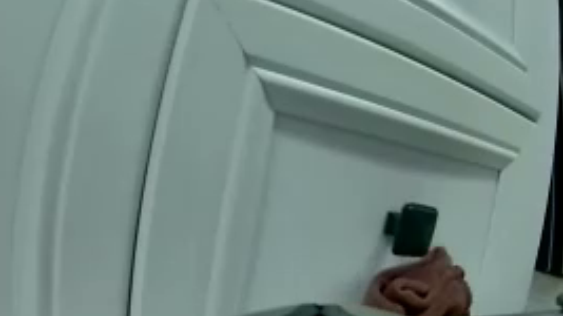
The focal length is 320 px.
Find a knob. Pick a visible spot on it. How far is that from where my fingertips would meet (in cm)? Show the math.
Where the fingertips would meet: pixel (335, 293), depth ≈ 11.0 cm
Knob: pixel (410, 230), depth ≈ 17.2 cm
Forward = object depth − fingertip depth = 17.2 − 11.0 = 6.2 cm
Right of the fingertips ≈ 4.7 cm
Down from the fingertips ≈ -0.7 cm
Straight-line distance = √(forward² + right² + down²) = √(6.2² + 4.7² + (-0.7)²) = 7.8 cm
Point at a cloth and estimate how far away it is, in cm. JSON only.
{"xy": [422, 285], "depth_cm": 16.6}
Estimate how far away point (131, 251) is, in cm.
12.1
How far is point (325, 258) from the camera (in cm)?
16.8
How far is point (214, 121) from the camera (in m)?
0.133
